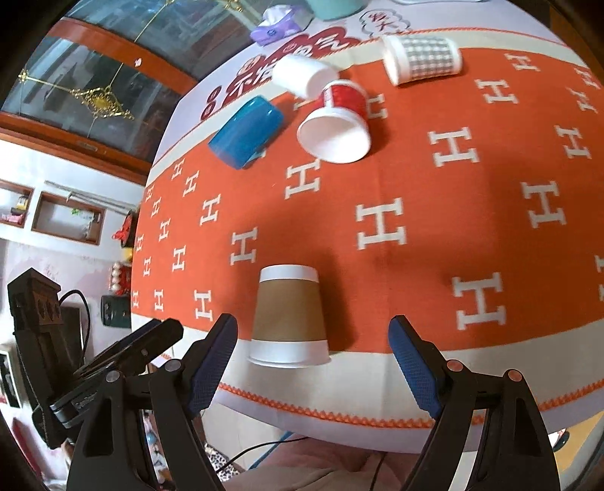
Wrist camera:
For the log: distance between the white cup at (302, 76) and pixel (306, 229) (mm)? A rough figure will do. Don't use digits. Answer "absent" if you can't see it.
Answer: two hundred nine millimetres
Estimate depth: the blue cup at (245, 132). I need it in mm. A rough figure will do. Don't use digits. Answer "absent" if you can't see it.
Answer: two hundred seventy-one millimetres
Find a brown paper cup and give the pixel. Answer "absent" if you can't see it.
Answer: (288, 315)
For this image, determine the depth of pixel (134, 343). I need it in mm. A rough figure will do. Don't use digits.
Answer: one hundred twenty-four millimetres
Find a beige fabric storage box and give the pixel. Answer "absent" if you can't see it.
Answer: absent
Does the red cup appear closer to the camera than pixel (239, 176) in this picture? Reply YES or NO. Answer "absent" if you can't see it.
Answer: YES
